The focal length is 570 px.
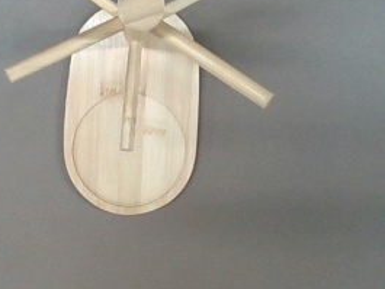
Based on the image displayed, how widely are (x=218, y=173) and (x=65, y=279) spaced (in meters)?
0.203

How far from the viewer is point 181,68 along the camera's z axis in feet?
1.890

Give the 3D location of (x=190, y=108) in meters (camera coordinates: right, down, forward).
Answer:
(-0.003, -0.037, 0.584)

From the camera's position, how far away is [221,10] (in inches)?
22.98

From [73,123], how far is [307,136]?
24.3 centimetres

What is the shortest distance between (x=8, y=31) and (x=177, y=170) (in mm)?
228

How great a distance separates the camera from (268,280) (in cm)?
63.0

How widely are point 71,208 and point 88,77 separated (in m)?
0.142

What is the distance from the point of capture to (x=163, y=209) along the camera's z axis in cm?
60.6

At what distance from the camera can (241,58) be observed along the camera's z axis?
59.3cm

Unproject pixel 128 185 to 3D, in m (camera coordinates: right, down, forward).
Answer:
(-0.068, 0.043, 0.590)

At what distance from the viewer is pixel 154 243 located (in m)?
0.610

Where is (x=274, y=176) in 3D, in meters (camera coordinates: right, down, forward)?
(0.083, 0.034, 0.614)

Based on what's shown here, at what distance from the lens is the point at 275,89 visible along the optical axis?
60.1 cm

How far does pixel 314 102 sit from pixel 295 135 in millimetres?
39

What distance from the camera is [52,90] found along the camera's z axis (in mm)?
575

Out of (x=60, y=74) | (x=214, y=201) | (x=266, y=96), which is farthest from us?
(x=214, y=201)

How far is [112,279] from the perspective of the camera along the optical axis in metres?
0.611

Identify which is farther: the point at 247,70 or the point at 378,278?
the point at 378,278

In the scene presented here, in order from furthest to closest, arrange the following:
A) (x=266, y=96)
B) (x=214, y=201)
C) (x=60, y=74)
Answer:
(x=214, y=201) → (x=60, y=74) → (x=266, y=96)

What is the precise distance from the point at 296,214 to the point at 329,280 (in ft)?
0.275

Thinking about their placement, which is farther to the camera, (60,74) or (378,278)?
(378,278)

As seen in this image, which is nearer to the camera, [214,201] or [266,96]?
[266,96]
